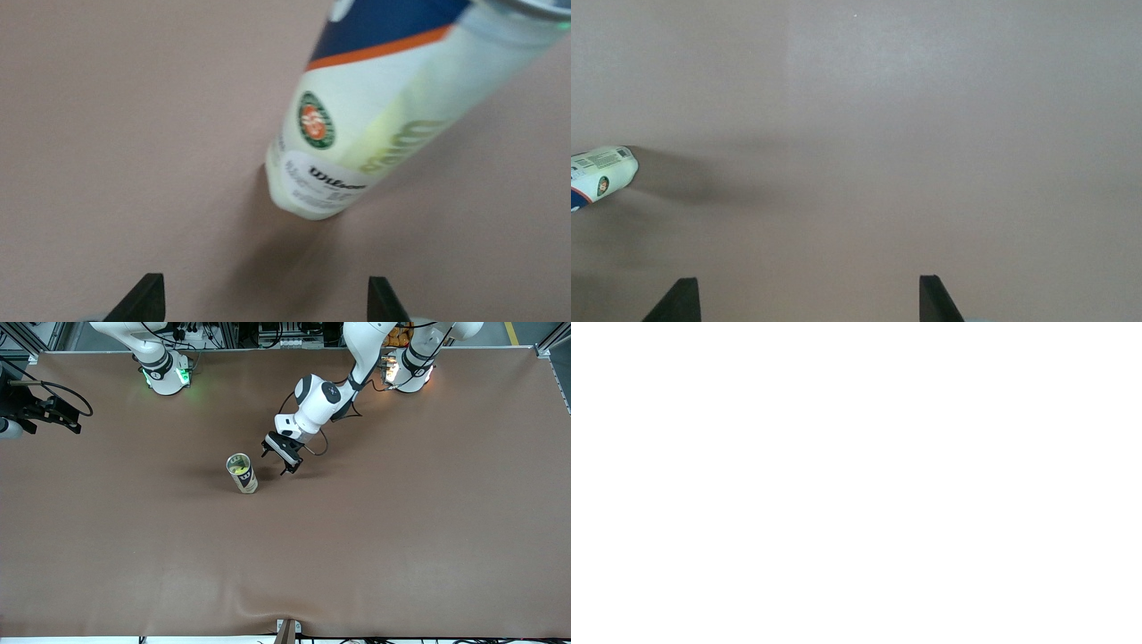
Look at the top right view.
Should you shift left or right to be lined up with the can at <577, 184>?
left
Distance from the jaw tips to the can at <577, 184> along the approach axis? Roughly is fine.
295 millimetres
